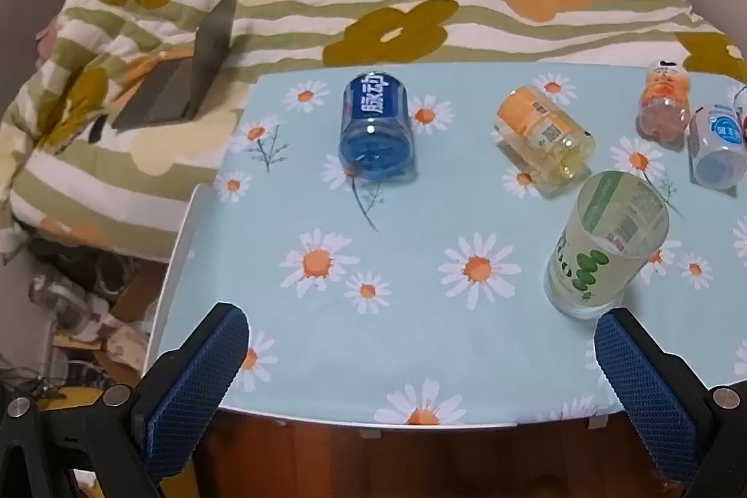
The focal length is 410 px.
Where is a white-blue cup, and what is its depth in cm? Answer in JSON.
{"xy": [719, 146], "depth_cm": 32.3}
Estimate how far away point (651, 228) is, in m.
0.235
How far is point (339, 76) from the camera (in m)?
0.483
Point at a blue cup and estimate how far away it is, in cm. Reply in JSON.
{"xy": [377, 129], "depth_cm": 34.5}
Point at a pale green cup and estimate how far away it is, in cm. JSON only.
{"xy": [605, 246], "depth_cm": 22.2}
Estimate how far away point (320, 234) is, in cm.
35.4
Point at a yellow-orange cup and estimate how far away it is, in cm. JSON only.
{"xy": [545, 139], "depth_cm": 33.8}
